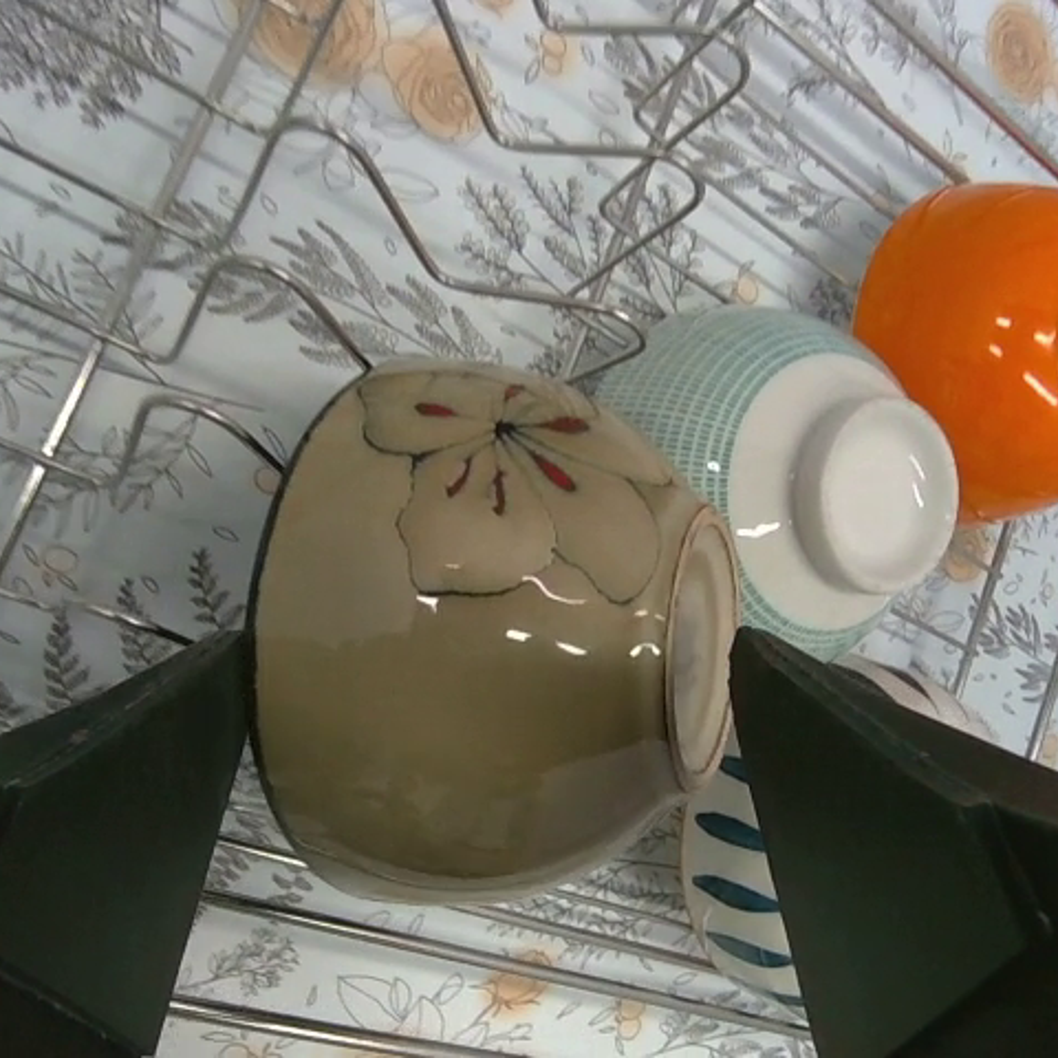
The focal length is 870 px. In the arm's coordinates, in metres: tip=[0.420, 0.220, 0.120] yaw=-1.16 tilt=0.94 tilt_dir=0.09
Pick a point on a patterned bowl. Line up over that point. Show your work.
Patterned bowl: at (492, 616)
Going straight down, the gripper lands at: (488, 650)
Gap right in the picture: about -0.007 m
Gap up in the picture: about 0.009 m
Picture right, in the arm's axes = (cos(yaw), sin(yaw)) = (cos(-1.16), sin(-1.16)) = (0.399, -0.917)
Picture up, in the arm's axes = (-sin(yaw), cos(yaw)) = (0.917, 0.399)
Move = gap right * picture right + gap up * picture up = -0.007 * (0.399, -0.917) + 0.009 * (0.917, 0.399) = (0.005, 0.010) m
New position = tip + move = (0.420, 0.220) + (0.005, 0.010) = (0.425, 0.230) m
Length of the move = sqrt(0.005^2 + 0.010^2) = 0.011 m
Lined up already (within 0.02 m)? 0.011 < 0.02, so yes
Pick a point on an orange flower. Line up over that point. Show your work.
Orange flower: at (1017, 34)
Going straight down, the gripper lands at: (488, 650)
Gap right in the picture: about 0.270 m
Gap up in the picture: about 0.225 m
Picture right, in the arm's axes = (cos(yaw), sin(yaw)) = (cos(-1.16), sin(-1.16)) = (0.399, -0.917)
Picture up, in the arm's axes = (-sin(yaw), cos(yaw)) = (0.917, 0.399)
Move = gap right * picture right + gap up * picture up = 0.270 * (0.399, -0.917) + 0.225 * (0.917, 0.399) = (0.314, -0.158) m
New position = tip + move = (0.420, 0.220) + (0.314, -0.158) = (0.734, 0.062) m
Length of the move = sqrt(0.314^2 + (-0.158)^2) = 0.352 m
Lined up already (within 0.02 m)? 0.352 >= 0.02, so no
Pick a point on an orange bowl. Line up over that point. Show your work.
Orange bowl: at (1028, 314)
Going straight down, the gripper lands at: (488, 650)
Gap right in the picture: about 0.177 m
Gap up in the picture: about 0.084 m
Picture right, in the arm's axes = (cos(yaw), sin(yaw)) = (cos(-1.16), sin(-1.16)) = (0.399, -0.917)
Picture up, in the arm's axes = (-sin(yaw), cos(yaw)) = (0.917, 0.399)
Move = gap right * picture right + gap up * picture up = 0.177 * (0.399, -0.917) + 0.084 * (0.917, 0.399) = (0.148, -0.129) m
New position = tip + move = (0.420, 0.220) + (0.148, -0.129) = (0.568, 0.091) m
Length of the move = sqrt(0.148^2 + (-0.129)^2) = 0.196 m
Lined up already (within 0.02 m)? 0.196 >= 0.02, so no
